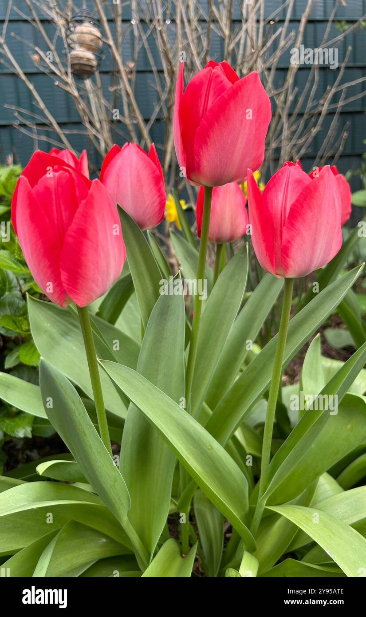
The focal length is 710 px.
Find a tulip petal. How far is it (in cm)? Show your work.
Position in the image: (39, 243)
Edge pixels: (20, 178), (59, 305)
Size in pixels = √((59 - 20)² + (305 - 178)²) = 133 px
True size ≈ 7.7 cm
Depth = focal length × true size / size in pixels = 710 × 7.7 / 133 = 41.1 cm
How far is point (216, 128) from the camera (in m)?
0.440
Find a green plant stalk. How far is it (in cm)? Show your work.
Position in the image: (196, 337)
Edge pixels: (183, 551), (206, 186)
Size in pixels = √((206 - 183)² + (551 - 186)²) = 366 px
True size ≈ 26.0 cm
Depth = focal length × true size / size in pixels = 710 × 26.0 / 366 = 50.4 cm
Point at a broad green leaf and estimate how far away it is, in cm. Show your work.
Position in the image: (142, 435)
Edge pixels: (150, 553), (177, 279)
Size in pixels = √((177 - 150)² + (553 - 279)²) = 275 px
True size ≈ 20.2 cm
Depth = focal length × true size / size in pixels = 710 × 20.2 / 275 = 52.2 cm
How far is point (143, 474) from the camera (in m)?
0.517
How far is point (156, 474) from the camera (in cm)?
51.9
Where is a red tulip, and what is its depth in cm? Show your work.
Position in the image: (67, 231)
Edge pixels: (36, 152), (93, 300)
Size in pixels = √((93 - 36)² + (300 - 152)²) = 159 px
True size ≈ 9.1 cm
Depth = focal length × true size / size in pixels = 710 × 9.1 / 159 = 40.6 cm
